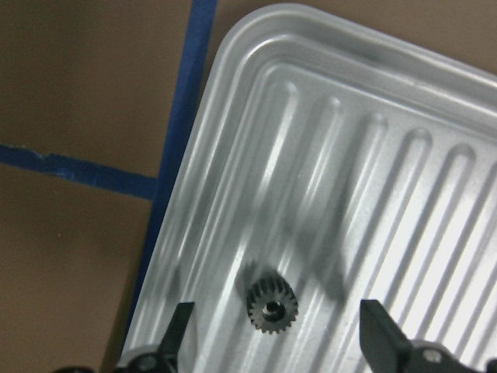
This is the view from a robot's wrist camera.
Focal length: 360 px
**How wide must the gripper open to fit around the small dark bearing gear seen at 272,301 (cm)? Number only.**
2

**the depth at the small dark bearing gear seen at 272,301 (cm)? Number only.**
15

